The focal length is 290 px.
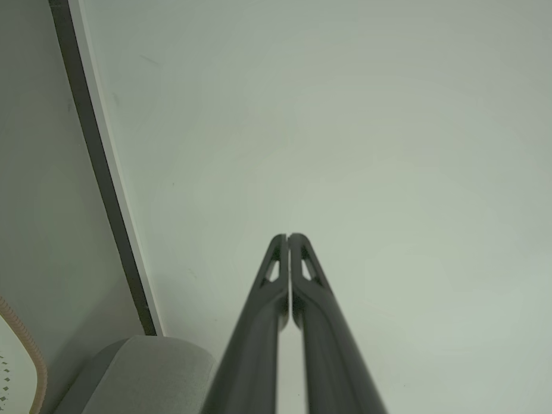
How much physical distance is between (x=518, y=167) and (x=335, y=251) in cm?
49.6

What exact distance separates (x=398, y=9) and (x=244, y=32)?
0.309 m

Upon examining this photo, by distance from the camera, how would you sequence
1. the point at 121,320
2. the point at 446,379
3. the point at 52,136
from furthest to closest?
the point at 446,379
the point at 121,320
the point at 52,136

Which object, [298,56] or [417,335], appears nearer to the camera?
[298,56]

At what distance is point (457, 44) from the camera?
0.590 meters

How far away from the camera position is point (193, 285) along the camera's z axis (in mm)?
881

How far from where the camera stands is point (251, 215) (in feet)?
2.540

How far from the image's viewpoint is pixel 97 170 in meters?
0.737

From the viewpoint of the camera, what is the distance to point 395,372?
3.276ft

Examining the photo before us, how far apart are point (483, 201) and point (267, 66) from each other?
0.628 meters

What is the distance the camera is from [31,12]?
54.8cm

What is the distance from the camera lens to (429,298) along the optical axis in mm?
856

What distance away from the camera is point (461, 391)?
3.365ft

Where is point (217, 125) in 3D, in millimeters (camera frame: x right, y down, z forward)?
(-135, -189, 684)

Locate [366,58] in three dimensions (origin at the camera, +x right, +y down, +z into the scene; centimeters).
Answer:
(19.0, -31.2, 61.2)

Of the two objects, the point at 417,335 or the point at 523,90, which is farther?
the point at 417,335

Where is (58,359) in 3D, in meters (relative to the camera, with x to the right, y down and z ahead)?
(-0.476, 0.333, 0.610)

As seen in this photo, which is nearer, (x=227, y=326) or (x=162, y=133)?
(x=162, y=133)

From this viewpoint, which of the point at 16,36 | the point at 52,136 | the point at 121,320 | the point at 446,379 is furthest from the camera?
the point at 446,379

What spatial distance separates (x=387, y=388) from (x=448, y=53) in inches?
42.80

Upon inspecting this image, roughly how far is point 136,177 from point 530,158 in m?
0.973

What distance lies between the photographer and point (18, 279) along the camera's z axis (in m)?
0.525

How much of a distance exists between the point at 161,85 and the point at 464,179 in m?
0.750
